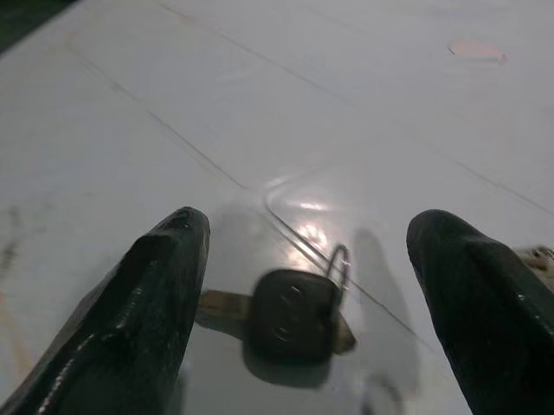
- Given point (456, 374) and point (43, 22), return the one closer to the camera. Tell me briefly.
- Point (456, 374), I think.
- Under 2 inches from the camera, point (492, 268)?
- no
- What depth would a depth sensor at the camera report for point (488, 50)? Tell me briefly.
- It's roughly 12.9 inches from the lens.
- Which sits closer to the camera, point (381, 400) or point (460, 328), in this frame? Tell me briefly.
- Point (460, 328) sits closer.
